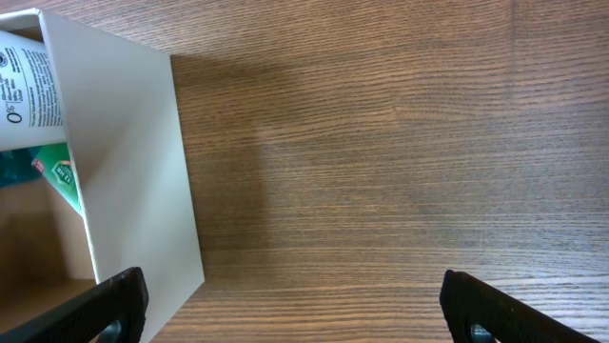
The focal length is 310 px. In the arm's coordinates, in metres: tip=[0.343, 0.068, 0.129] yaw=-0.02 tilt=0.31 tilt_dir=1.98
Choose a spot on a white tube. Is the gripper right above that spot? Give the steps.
White tube: at (30, 113)
Where the gripper would land: (326, 189)
Error right in the picture ≈ -0.133 m
Error up in the picture ≈ 0.053 m
Picture right, in the arm's axes = (cos(yaw), sin(yaw)) = (cos(-0.02), sin(-0.02)) = (1.000, -0.020)
Picture up, in the arm's axes = (-sin(yaw), cos(yaw)) = (0.020, 1.000)
Move = error right · picture right + error up · picture up = -0.133 · (1.000, -0.020) + 0.053 · (0.020, 1.000) = (-0.132, 0.056) m
New position = tip + move = (0.343, 0.068) + (-0.132, 0.056) = (0.211, 0.124) m
Distance to move = √((-0.132)² + 0.056²) = 0.143 m
Lined up (within 0.02 m)? 0.143 ≥ 0.02, so no
